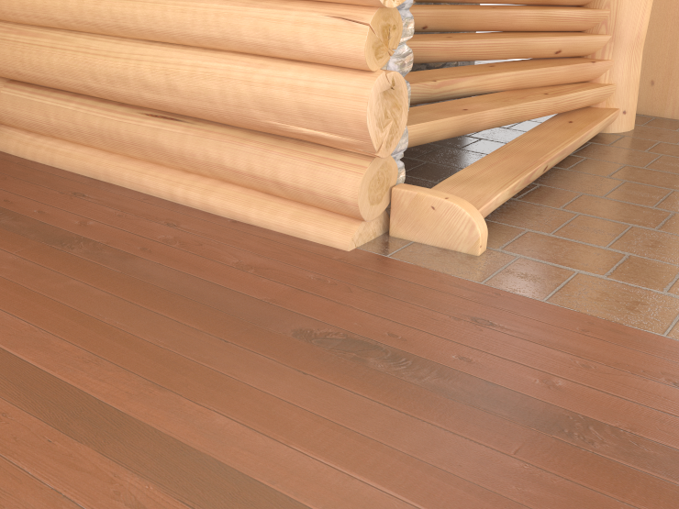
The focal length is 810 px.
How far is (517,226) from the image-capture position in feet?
14.8

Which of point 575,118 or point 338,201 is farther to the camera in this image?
point 575,118

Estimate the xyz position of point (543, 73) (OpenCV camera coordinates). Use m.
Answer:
(1.48, -1.31, 5.98)

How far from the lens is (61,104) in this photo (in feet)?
17.4

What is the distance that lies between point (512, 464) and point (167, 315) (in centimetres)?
159

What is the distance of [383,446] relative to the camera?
260cm

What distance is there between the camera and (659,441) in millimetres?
2671

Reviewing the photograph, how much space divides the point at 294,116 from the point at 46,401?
1932 millimetres

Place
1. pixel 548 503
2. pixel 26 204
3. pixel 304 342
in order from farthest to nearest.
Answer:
pixel 26 204 → pixel 304 342 → pixel 548 503

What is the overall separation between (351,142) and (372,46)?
0.47 m

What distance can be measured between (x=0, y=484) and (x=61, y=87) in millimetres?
3447

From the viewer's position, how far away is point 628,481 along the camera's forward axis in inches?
97.5

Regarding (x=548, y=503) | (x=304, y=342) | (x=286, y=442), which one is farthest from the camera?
(x=304, y=342)

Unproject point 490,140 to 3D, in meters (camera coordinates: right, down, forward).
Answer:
(1.14, -0.86, 6.24)

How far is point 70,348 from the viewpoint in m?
3.12

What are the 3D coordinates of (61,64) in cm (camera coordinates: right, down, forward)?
(-174, -118, 504)

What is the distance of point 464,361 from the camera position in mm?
3115

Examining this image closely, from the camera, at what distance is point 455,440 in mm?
2638

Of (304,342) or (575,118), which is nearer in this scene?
(304,342)

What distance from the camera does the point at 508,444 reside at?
8.63 feet

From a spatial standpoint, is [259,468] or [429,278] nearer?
[259,468]

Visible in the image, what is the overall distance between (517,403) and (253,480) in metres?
0.99

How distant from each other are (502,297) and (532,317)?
22cm
